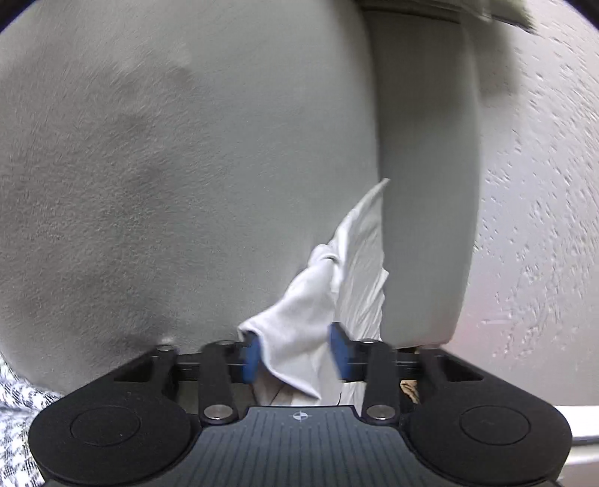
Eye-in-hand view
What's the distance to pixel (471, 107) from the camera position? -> 0.466 meters
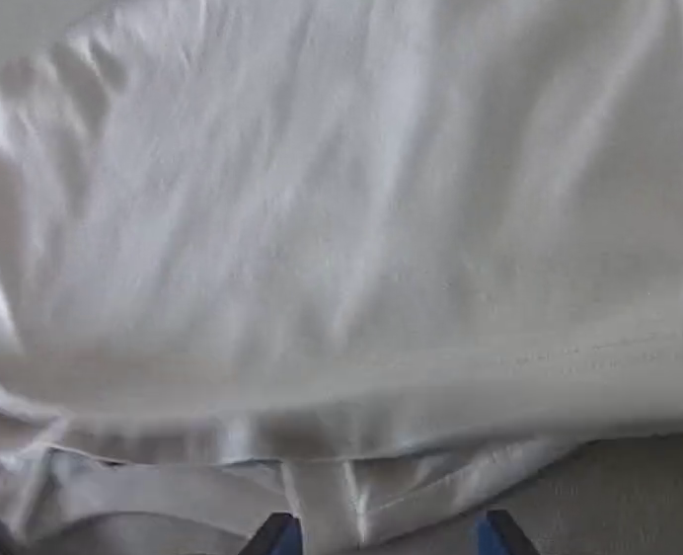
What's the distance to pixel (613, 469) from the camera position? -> 0.189 meters
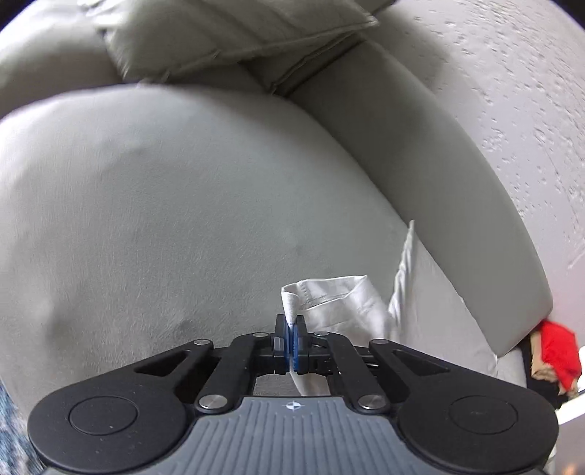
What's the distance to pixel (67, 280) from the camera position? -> 0.118 meters
